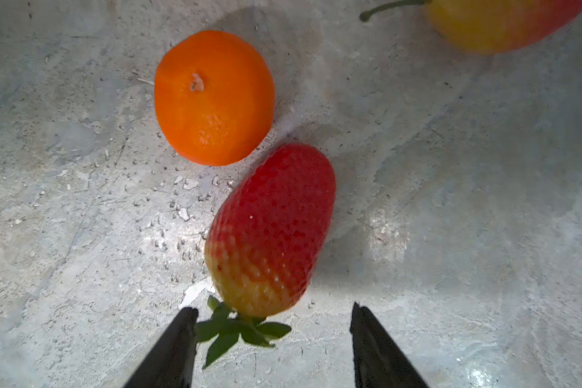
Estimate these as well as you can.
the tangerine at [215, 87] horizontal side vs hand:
Left.
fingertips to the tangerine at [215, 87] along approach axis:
3 cm.
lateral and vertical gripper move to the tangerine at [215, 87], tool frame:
Left by 2 cm and up by 6 cm.
